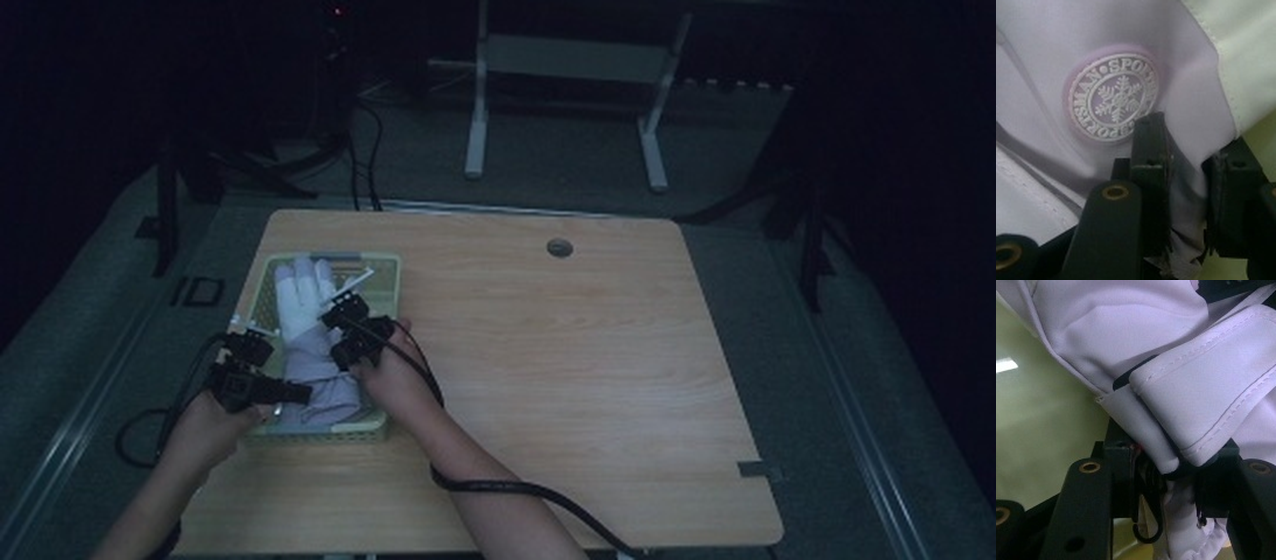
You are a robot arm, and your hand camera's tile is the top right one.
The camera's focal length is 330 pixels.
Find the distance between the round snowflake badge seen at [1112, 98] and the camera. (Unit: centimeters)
8.5 cm
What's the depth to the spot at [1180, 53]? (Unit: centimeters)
8.3 cm
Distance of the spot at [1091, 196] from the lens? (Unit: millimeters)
69 mm
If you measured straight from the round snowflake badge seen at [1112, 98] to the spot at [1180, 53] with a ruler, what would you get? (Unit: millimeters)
21 mm
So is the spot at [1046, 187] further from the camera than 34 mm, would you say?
Yes
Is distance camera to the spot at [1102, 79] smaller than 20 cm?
Yes
